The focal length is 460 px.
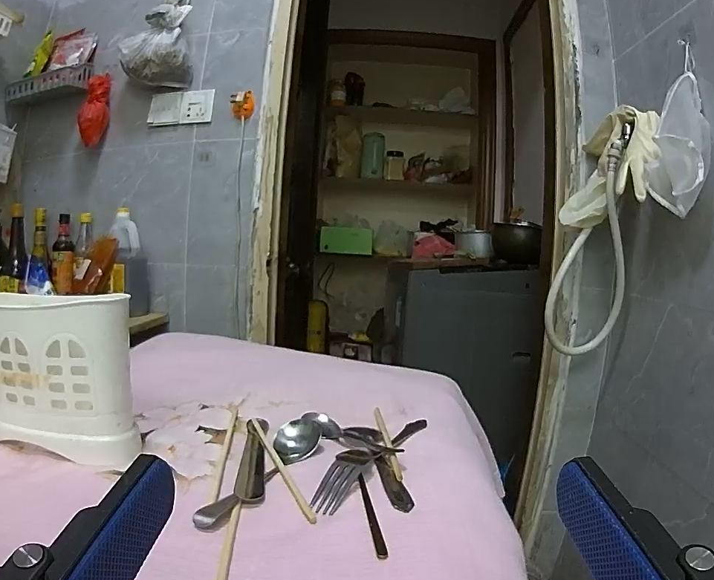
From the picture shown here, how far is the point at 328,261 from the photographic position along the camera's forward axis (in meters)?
2.35

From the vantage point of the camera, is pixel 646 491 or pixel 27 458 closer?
pixel 27 458

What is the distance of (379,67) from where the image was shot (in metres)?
2.28

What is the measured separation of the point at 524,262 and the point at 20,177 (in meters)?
1.58

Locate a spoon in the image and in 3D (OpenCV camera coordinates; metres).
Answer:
[296, 440], at (-0.050, 0.123, 0.361)

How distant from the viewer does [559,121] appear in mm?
1012

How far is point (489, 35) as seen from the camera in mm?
2082

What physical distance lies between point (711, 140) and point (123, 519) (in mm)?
885

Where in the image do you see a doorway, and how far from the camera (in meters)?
[419,142], 2.317 meters

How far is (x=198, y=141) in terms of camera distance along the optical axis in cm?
101.5

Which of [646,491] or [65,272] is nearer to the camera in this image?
[646,491]

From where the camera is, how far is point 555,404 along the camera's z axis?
102.3cm

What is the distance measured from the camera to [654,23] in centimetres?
70.3

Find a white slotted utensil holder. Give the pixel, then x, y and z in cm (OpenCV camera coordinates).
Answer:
[51,376], at (-24.1, 6.3, 29.7)

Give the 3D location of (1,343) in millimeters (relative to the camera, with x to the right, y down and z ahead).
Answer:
(-293, 37, 291)

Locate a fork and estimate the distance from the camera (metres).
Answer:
(341,484), 0.301 metres

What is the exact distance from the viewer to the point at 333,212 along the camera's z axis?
2356mm

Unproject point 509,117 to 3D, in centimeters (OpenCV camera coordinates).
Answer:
(73.0, -84.6, 202.2)

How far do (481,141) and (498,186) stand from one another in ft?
0.82

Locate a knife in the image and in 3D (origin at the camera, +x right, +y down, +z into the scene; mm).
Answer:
(248, 477), at (-82, 140, 317)

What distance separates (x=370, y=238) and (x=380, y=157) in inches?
17.81

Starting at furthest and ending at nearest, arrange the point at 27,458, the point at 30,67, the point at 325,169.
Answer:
the point at 325,169
the point at 30,67
the point at 27,458
